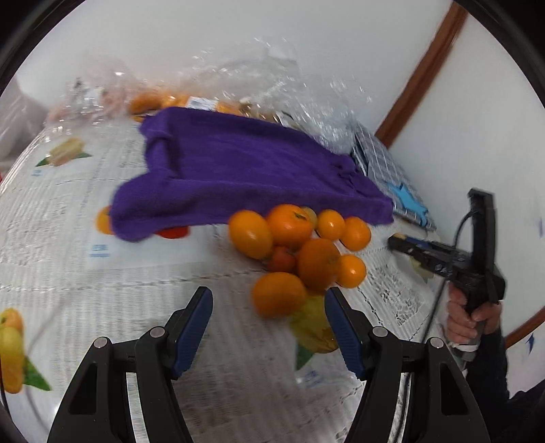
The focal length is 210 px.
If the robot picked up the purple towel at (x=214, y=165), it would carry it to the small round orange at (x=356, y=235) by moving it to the right in the frame.
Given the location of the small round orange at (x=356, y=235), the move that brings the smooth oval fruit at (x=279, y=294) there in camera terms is 88mm to the right, 37mm up and 87mm forward.
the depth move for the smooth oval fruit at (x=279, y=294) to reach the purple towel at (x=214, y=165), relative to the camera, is farther
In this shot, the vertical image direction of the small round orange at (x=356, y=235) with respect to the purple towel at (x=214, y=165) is down.
